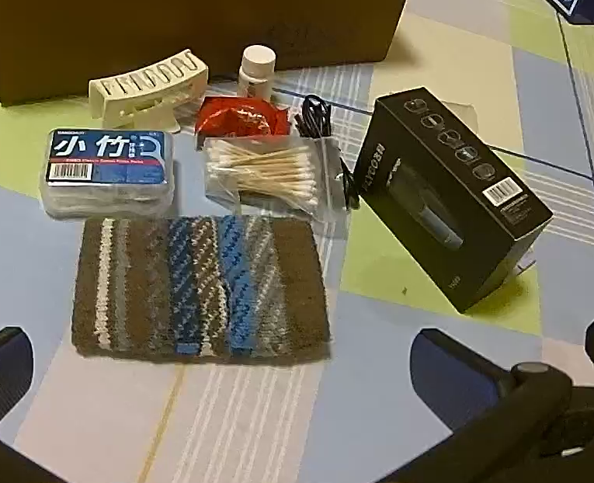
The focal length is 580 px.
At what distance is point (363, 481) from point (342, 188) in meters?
0.192

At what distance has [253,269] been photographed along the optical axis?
13.11 inches

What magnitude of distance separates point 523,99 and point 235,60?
284mm

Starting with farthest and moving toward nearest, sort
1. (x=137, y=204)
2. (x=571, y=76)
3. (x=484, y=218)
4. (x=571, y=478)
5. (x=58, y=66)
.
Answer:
(x=571, y=76) > (x=58, y=66) > (x=137, y=204) > (x=484, y=218) > (x=571, y=478)

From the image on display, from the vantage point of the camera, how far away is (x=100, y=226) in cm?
33.7

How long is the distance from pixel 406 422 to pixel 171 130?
264mm

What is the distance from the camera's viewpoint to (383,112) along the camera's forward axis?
0.363 m

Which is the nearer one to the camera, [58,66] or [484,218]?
[484,218]

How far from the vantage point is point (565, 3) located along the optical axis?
0.638 m

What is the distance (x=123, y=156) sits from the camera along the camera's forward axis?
0.356 m

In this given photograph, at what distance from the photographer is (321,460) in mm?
300

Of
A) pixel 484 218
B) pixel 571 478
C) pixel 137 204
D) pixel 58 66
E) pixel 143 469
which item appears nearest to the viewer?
pixel 571 478

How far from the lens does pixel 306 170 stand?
39.3 cm

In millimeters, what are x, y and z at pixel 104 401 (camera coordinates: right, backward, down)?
(-102, -293, 88)

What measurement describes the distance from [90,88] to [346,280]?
21.6 centimetres

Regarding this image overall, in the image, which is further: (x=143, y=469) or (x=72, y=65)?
(x=72, y=65)

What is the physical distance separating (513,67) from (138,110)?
1.277 feet

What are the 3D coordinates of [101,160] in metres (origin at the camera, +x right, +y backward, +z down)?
(-0.124, -0.351, -0.051)

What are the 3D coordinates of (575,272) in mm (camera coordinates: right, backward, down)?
(219, -415, 27)

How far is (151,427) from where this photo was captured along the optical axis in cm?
29.1

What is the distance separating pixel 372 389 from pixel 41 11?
0.328 m

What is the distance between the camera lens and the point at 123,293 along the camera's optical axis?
1.019 ft

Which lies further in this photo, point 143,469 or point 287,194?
point 287,194
